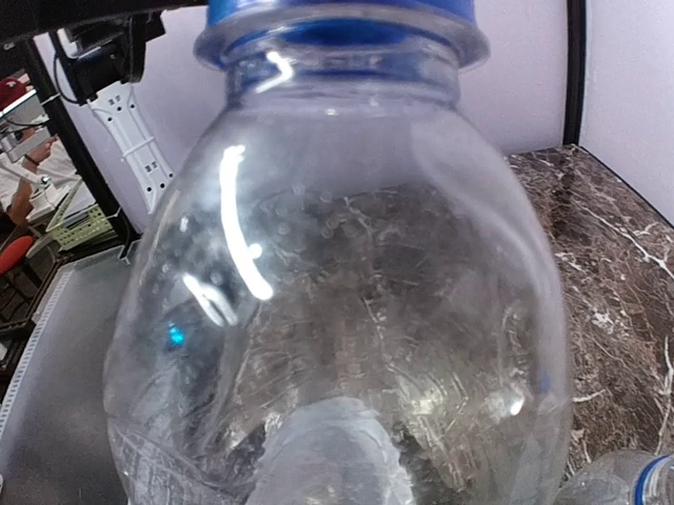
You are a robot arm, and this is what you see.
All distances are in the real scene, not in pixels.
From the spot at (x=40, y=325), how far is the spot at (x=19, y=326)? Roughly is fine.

Approx. 6 cm

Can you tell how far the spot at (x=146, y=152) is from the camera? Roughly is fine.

Approx. 41 cm

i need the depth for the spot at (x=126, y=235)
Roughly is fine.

Approx. 71 cm

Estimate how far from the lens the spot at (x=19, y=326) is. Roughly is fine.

Approx. 56 cm

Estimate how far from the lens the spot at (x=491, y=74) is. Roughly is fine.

Approx. 57 cm

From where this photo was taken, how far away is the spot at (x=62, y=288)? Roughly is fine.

Approx. 66 cm

